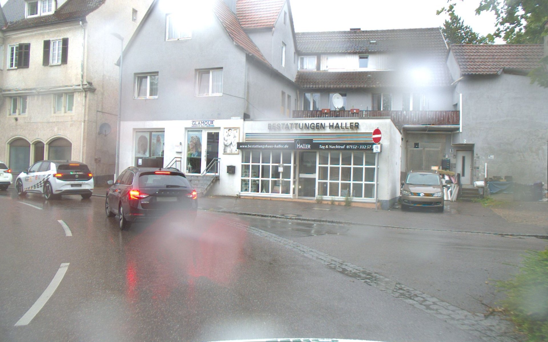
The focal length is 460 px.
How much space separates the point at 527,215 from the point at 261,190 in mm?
11459

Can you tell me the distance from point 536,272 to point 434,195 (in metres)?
15.4

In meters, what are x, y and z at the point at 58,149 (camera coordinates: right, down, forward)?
(-13.50, -1.08, 28.22)

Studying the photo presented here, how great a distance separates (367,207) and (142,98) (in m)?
13.6

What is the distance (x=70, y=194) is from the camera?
18.5 m

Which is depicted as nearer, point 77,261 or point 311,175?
point 77,261

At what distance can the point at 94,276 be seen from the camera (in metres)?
6.69

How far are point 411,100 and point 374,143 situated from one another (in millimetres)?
13030

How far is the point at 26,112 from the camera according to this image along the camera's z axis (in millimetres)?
29187

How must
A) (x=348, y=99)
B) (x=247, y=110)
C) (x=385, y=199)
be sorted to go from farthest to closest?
1. (x=348, y=99)
2. (x=247, y=110)
3. (x=385, y=199)

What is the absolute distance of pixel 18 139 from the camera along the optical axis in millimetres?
29415

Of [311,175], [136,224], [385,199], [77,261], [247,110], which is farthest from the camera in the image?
[247,110]

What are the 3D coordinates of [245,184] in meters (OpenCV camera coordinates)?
(-1.62, 0.77, 22.39)

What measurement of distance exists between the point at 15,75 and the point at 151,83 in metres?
10.4

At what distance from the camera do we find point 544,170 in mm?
27306

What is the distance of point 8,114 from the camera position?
29.7m

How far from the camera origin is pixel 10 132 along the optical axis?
97.0 feet

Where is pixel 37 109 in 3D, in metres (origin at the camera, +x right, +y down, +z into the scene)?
(-14.86, -3.47, 28.46)

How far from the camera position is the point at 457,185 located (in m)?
28.0

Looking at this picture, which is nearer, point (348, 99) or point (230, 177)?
point (230, 177)

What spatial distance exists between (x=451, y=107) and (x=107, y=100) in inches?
849

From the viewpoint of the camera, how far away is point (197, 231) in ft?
36.6

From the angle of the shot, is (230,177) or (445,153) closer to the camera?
(230,177)
